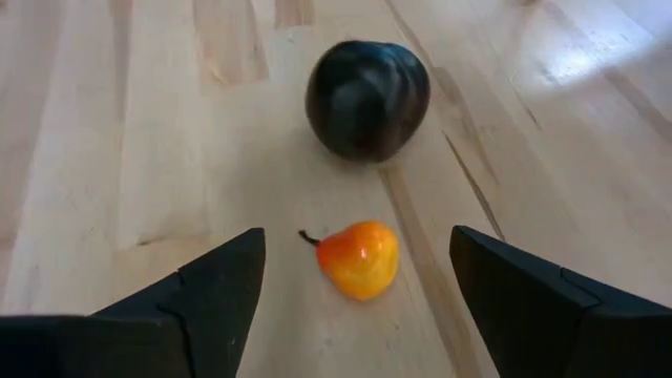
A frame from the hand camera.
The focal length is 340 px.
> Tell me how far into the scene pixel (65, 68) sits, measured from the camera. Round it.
Pixel (65, 68) sits about 22 cm away.
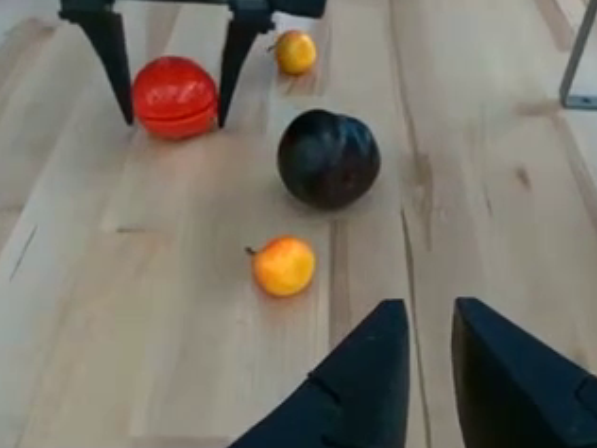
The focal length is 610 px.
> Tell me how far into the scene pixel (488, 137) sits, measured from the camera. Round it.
Pixel (488, 137) sits about 43 cm away.
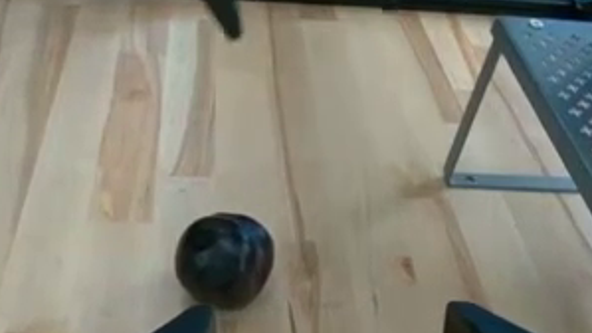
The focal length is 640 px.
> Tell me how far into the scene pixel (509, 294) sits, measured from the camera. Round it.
Pixel (509, 294) sits about 43 cm away.
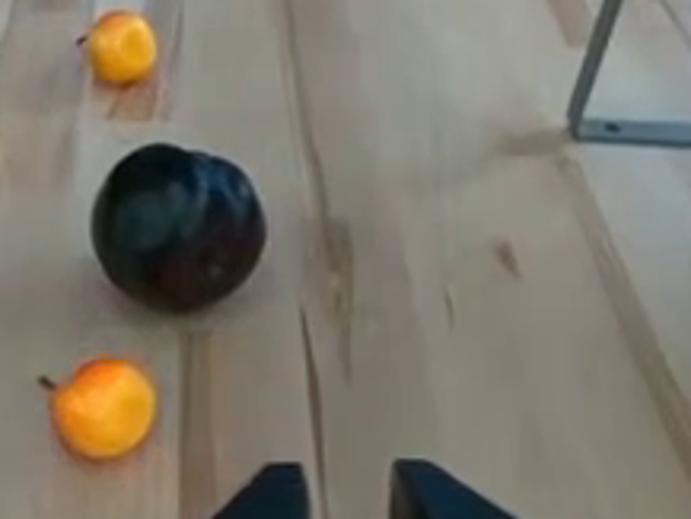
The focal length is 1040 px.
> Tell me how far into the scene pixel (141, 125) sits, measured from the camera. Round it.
Pixel (141, 125) sits about 46 cm away.
